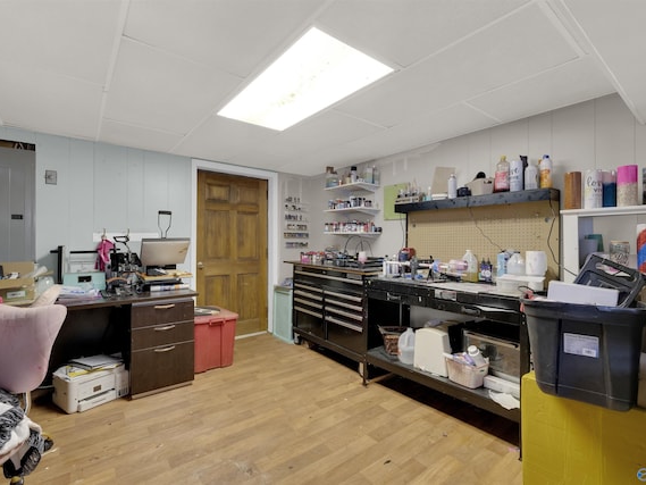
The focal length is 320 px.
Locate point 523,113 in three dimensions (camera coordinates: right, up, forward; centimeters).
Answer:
(147, 95, 232)

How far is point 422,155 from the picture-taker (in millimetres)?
3213

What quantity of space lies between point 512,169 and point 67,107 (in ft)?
10.9

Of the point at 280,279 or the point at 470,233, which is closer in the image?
the point at 470,233

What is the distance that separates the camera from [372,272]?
301 cm

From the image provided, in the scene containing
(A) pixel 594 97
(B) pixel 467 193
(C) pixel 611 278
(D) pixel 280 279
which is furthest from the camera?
(D) pixel 280 279

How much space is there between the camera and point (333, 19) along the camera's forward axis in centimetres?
138

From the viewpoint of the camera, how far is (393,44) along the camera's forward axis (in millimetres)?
1539

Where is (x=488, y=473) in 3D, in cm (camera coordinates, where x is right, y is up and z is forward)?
(92, -128, 176)

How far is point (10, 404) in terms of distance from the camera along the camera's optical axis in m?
1.25

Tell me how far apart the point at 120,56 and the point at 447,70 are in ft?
5.78

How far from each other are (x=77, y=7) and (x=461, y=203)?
8.78 ft

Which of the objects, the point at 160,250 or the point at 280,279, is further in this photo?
the point at 280,279

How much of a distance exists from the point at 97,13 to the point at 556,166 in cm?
290

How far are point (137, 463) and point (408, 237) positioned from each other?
281 centimetres

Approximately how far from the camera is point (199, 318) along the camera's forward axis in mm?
3098

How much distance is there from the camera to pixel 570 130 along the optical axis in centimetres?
227

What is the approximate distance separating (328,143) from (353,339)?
6.33ft

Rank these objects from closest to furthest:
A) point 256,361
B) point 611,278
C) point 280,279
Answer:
point 611,278, point 256,361, point 280,279

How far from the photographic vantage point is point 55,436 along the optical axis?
2.04m

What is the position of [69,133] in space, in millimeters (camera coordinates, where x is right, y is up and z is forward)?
(-2294, 987, 2836)

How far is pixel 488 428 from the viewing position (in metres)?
2.19
